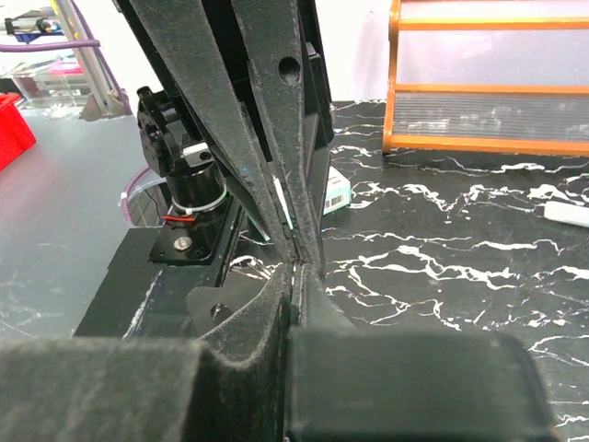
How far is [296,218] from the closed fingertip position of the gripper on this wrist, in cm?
2.0

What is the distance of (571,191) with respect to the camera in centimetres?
44.9

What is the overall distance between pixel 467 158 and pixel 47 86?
0.754 meters

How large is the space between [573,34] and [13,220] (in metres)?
0.821

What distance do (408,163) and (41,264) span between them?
45.2 centimetres

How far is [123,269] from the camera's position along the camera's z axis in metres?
0.430

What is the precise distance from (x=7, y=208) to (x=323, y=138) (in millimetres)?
523

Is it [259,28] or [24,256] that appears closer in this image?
[259,28]

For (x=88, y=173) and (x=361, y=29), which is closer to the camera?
(x=88, y=173)

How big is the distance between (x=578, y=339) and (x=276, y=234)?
1.000 feet

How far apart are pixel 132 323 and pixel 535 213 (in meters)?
0.433

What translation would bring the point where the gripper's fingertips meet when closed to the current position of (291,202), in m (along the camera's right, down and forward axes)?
(-0.001, -0.026, 0.001)

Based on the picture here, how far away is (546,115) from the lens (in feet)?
1.813

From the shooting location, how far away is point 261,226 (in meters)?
0.173

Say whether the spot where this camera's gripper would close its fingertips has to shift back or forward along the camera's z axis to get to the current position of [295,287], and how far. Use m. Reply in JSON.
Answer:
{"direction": "back", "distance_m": 0.036}

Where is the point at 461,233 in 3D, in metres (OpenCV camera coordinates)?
(0.179, 0.013, 0.418)

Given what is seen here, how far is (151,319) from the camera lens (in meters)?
0.379

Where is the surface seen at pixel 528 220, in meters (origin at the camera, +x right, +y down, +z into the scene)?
(0.256, 0.000, 0.421)

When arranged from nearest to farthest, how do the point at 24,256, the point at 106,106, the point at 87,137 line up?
the point at 24,256 → the point at 87,137 → the point at 106,106

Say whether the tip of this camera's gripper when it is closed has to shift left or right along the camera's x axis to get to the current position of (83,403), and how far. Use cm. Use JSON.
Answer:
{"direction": "left", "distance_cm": 1.6}

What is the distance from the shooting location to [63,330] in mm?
378

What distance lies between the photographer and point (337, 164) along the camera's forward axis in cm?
53.7

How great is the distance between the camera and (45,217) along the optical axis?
0.517 m

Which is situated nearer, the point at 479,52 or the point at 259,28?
the point at 259,28

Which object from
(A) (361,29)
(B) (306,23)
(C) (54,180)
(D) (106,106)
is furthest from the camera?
(D) (106,106)

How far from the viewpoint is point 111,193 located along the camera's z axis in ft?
1.776

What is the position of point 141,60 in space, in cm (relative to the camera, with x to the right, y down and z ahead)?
(-26.1, -27.5, 69.6)
